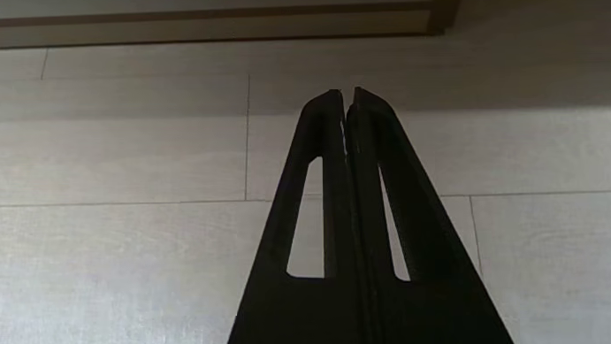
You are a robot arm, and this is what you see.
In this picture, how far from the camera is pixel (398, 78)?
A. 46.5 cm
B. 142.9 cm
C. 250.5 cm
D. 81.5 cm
D
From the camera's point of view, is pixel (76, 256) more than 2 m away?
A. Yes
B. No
B
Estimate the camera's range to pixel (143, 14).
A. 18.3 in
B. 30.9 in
B
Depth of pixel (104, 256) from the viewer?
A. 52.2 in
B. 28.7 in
B
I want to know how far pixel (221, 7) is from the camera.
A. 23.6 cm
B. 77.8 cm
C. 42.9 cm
B
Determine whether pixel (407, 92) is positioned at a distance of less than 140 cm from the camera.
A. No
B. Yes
B
